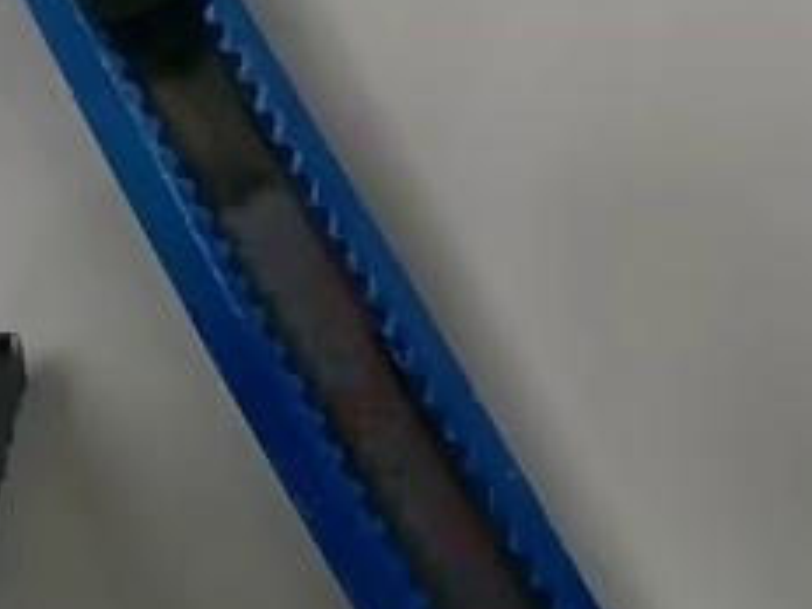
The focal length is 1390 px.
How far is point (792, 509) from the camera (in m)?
0.110
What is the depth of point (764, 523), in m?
0.109
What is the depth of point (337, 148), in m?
0.114
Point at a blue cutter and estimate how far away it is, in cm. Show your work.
Pixel: (460, 579)
Edges: (234, 398), (414, 297)
Apparent span = √((414 − 234)² + (398 − 297)²) = 206 px
True span ≈ 1.5 cm
Depth = focal length × true span / apparent span = 1390 × 1.5 / 206 = 10.1 cm
